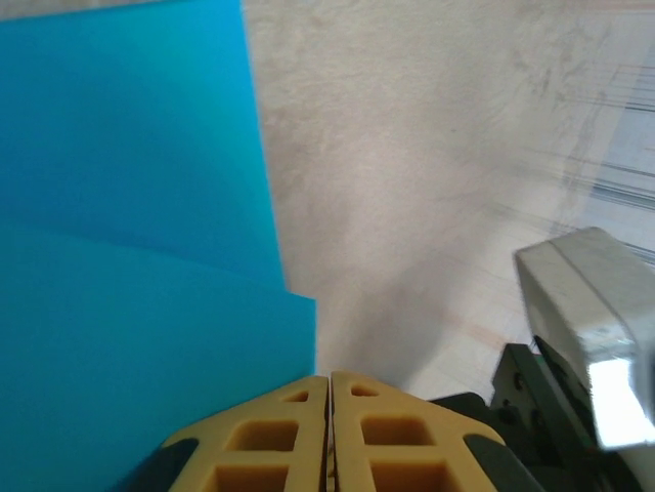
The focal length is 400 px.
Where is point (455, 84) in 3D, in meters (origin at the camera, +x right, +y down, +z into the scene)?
(0.039, -0.046, 0.116)

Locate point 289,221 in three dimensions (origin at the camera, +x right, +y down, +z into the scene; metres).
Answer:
(-0.007, -0.004, 0.082)

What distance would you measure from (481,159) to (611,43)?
0.666ft

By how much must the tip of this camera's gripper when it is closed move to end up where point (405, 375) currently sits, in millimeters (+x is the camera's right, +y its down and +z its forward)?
(37, 26, 87)

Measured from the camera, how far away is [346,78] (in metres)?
0.079

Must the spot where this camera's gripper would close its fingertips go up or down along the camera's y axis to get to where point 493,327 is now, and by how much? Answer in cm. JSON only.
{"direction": "down", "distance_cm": 3.1}

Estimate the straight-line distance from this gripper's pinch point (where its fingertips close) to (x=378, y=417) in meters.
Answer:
0.024

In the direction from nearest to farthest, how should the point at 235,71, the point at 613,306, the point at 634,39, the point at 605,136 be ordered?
the point at 235,71 < the point at 613,306 < the point at 634,39 < the point at 605,136

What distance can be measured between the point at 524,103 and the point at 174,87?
165mm

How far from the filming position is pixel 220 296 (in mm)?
66

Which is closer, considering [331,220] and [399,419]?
[399,419]

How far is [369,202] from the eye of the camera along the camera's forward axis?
0.338ft

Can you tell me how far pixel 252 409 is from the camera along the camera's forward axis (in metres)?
0.073

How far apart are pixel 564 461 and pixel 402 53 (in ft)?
0.404

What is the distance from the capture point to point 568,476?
0.113m

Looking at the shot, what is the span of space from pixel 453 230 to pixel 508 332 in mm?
265

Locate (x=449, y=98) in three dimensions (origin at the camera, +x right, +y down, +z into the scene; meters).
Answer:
(0.037, -0.042, 0.117)

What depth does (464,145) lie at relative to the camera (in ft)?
0.450

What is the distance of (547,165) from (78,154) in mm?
268

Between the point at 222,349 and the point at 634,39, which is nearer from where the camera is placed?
the point at 222,349

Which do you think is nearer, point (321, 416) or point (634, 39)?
point (321, 416)

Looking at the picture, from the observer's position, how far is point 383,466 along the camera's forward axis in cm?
5.8

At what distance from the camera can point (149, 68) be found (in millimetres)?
47

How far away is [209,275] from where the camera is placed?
63 millimetres

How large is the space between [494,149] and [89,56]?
155 mm

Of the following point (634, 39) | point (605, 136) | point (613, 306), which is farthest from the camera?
point (605, 136)

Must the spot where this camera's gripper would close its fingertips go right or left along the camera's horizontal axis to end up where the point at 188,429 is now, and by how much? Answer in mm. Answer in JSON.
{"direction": "left", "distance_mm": 24}
